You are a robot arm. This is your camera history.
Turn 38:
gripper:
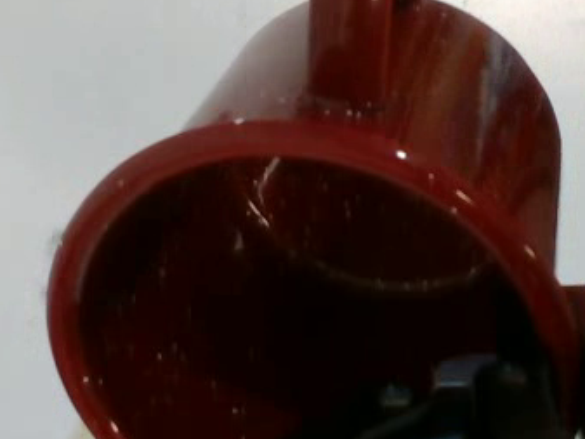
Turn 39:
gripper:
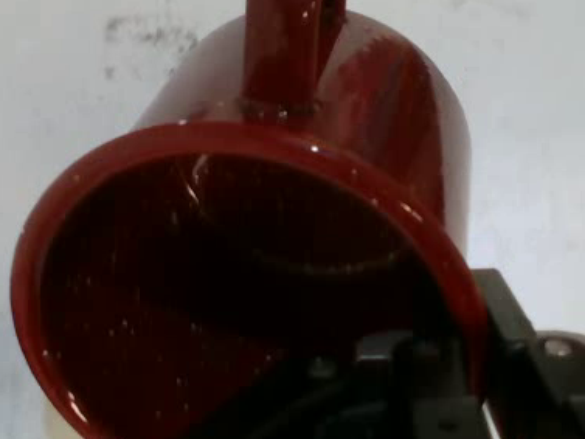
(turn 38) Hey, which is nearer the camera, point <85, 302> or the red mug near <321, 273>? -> point <85, 302>
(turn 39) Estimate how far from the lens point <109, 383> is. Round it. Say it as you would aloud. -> eight inches
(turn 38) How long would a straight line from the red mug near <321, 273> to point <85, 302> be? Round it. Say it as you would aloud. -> three inches
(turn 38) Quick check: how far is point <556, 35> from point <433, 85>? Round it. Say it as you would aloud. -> nine inches
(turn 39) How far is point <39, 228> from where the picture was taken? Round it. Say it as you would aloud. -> six inches
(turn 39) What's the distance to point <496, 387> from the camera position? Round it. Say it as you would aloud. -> six inches
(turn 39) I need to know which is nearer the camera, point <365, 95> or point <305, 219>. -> point <365, 95>
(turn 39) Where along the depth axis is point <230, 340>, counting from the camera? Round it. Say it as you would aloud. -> nine inches
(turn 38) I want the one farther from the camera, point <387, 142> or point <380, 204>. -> point <380, 204>
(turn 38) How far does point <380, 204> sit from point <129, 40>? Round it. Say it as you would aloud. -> seven inches
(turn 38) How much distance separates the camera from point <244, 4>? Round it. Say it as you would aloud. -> fifteen inches
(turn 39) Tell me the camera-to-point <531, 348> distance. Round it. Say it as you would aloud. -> six inches
